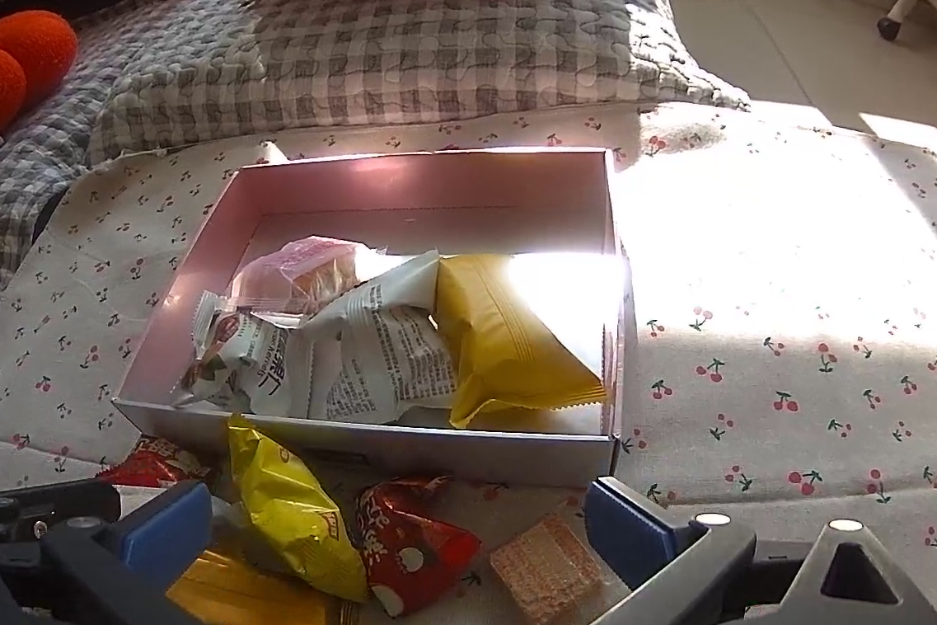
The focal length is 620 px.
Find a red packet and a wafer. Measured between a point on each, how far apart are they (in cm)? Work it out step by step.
Red packet: pixel (411, 540), depth ≈ 24.1 cm
Wafer: pixel (547, 565), depth ≈ 22.6 cm
Offset in the image plane ≈ 5.4 cm
Depth offset = 24.1 - 22.6 = 1.5 cm
Straight-line distance = √(offset in the image plane² + depth offset²) = √(5.4² + 1.5²) = 5.6 cm
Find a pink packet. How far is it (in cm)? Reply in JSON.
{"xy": [291, 270], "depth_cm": 31.0}
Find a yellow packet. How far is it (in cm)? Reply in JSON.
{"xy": [505, 335], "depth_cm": 26.6}
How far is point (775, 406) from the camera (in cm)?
26.5
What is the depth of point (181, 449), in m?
0.31
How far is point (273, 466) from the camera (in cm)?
25.2
